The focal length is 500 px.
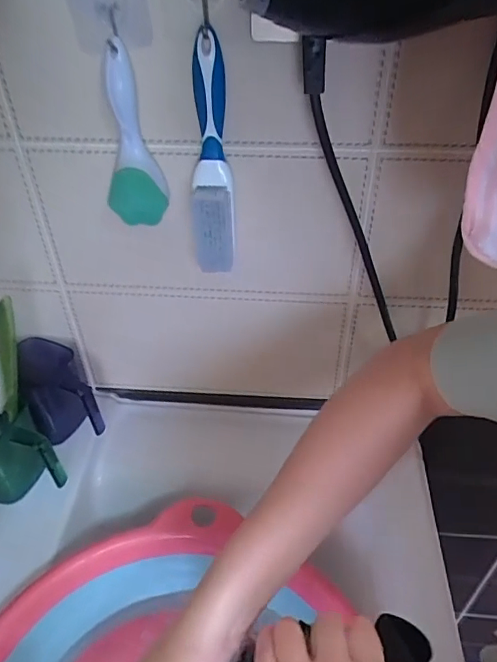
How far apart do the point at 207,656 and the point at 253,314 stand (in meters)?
0.318

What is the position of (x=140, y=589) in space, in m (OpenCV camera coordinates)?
(-0.103, 0.248, 0.481)

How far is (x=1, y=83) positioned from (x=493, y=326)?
0.411 meters

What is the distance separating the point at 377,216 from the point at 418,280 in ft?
0.276

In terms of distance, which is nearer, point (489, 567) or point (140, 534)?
point (140, 534)

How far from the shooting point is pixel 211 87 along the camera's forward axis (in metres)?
0.381

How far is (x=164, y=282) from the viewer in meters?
0.515

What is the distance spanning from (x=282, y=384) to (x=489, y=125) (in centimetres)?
41.7

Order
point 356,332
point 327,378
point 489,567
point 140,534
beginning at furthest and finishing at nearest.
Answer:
point 489,567, point 327,378, point 356,332, point 140,534

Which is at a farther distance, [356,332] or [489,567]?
[489,567]

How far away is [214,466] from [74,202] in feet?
1.090

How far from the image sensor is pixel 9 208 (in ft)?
1.552

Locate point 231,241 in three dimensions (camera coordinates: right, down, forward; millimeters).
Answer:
(-15, -77, 437)

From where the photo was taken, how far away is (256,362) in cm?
58.0

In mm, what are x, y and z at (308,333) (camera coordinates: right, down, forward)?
(66, 3, 546)

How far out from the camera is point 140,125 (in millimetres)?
410

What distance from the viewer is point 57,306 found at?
0.549 m

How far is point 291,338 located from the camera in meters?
0.553

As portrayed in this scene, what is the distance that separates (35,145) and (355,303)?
1.081 feet

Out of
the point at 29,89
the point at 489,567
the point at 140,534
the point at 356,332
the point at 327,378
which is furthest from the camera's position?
the point at 489,567

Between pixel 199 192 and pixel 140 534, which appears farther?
pixel 140 534

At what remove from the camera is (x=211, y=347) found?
0.571 m

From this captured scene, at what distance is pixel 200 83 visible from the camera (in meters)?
0.378
